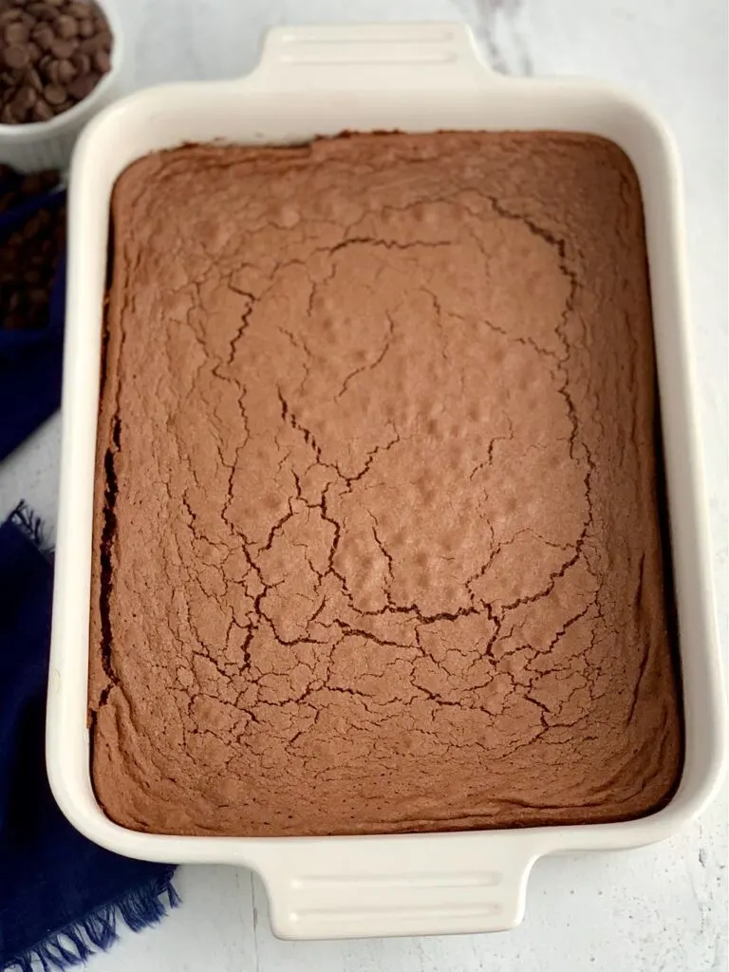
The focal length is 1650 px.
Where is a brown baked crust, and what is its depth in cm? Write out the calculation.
Location: (381, 492)
Endpoints: (371, 832), (386, 137)
Span in the image = sqrt((386 - 371)**2 + (832 - 137)**2) = 695 px
Actual span ~ 28.3 cm
Depth = focal length * actual span / span in the image = 1650 * 28.3 / 695 = 67.2 cm
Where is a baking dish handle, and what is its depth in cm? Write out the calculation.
Location: (401, 886)
Endpoints: (269, 895), (529, 874)
Span in the image = sqrt((529 - 269)**2 + (895 - 874)**2) = 261 px
Actual span ~ 9.7 cm
Depth = focal length * actual span / span in the image = 1650 * 9.7 / 261 = 61.3 cm
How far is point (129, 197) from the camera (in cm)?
69.5
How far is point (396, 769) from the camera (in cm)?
65.5
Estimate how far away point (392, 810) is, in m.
0.647
